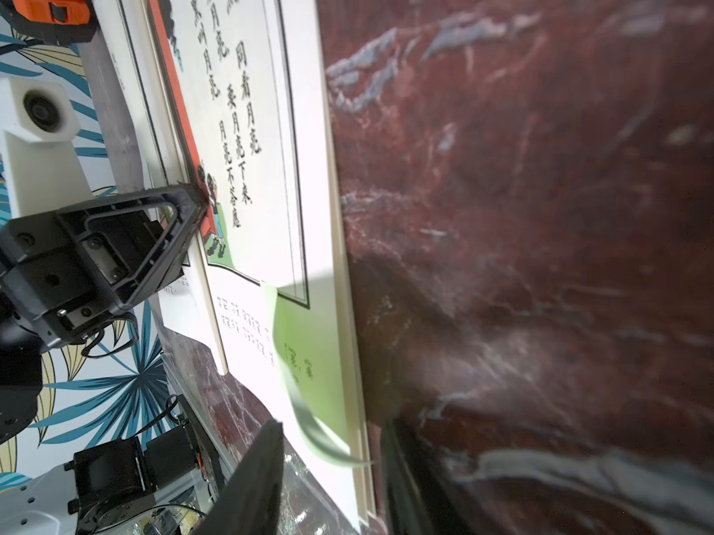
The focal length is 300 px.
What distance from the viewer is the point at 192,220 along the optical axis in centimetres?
17.4

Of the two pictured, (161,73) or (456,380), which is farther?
(161,73)

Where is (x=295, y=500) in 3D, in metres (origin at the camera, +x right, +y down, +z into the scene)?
(-0.039, 0.137, 0.188)

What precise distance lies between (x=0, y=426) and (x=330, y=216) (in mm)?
310

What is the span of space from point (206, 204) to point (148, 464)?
1.315 feet

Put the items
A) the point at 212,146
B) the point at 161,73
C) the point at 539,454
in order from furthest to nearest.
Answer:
the point at 161,73 → the point at 212,146 → the point at 539,454

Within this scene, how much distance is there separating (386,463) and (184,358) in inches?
15.83

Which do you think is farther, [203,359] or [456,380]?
[203,359]

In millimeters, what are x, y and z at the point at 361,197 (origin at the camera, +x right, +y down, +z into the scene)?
(1, -18, 84)

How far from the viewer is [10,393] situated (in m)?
0.197

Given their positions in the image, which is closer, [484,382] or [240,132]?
[484,382]

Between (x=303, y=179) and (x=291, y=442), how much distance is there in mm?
133

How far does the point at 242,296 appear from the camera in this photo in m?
0.165

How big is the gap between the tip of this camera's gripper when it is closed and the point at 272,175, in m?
0.087

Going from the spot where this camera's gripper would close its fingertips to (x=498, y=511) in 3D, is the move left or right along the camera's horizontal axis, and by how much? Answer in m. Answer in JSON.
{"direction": "right", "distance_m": 0.042}

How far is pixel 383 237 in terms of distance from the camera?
8.1 centimetres

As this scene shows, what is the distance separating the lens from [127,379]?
2.063 feet

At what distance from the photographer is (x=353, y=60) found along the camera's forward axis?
0.074 metres

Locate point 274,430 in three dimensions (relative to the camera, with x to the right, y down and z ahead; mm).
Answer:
(-24, 44, 86)

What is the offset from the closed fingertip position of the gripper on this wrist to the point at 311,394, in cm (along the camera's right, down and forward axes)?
(-1.0, -0.3, 2.2)

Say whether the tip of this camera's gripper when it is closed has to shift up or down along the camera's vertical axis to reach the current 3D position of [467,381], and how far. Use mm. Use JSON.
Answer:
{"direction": "up", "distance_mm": 24}

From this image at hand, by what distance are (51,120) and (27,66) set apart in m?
0.611

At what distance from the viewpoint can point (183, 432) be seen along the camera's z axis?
1.385 ft

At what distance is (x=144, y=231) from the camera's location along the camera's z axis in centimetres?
19.4

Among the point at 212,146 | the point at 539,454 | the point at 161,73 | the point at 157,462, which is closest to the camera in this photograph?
the point at 539,454

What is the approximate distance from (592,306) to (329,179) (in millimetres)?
67

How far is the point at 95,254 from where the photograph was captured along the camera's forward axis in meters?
0.166
